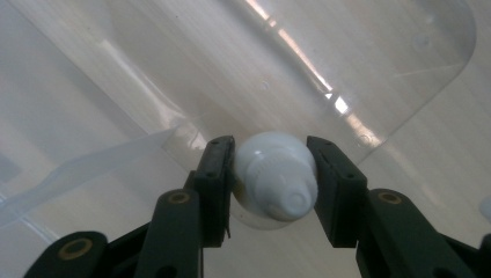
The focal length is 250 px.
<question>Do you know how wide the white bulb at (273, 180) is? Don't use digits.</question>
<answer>three centimetres</answer>
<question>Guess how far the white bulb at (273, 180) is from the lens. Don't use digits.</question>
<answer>seven centimetres</answer>
